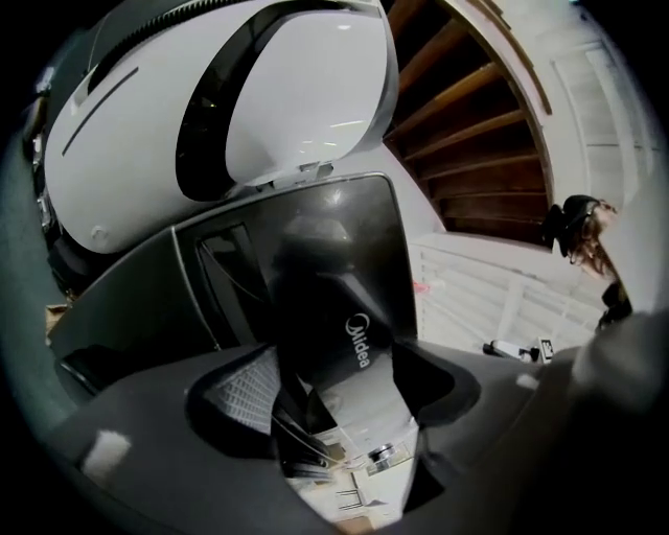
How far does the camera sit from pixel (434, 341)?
Pixel (434, 341) sits about 2657 millimetres away.
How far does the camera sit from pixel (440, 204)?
Pixel (440, 204) sits about 1576 millimetres away.
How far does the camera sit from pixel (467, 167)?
Pixel (467, 167) sits about 888 millimetres away.
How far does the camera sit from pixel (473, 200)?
Pixel (473, 200) sits about 1171 millimetres away.
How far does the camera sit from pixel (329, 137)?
Pixel (329, 137) sits about 259 millimetres away.
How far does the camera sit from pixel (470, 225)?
Pixel (470, 225) sits about 1410 millimetres away.
